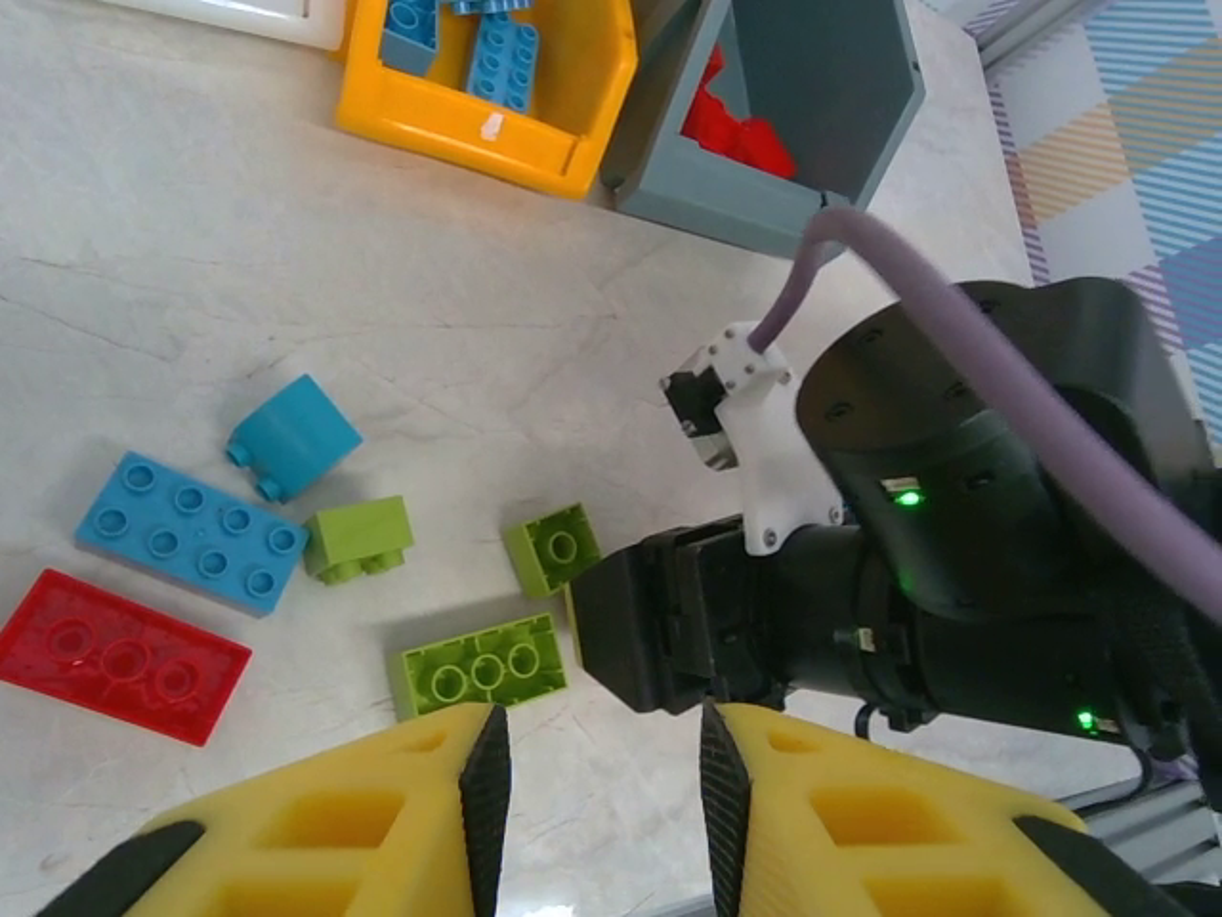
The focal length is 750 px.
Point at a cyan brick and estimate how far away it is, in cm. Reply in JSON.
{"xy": [291, 436], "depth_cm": 26.3}
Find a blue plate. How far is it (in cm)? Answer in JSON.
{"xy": [189, 530], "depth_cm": 24.4}
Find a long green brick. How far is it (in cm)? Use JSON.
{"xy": [484, 667], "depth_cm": 29.3}
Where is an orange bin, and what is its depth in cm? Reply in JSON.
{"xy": [575, 119], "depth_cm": 36.0}
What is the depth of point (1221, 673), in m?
0.15
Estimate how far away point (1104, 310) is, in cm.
14.4
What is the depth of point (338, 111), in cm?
30.5
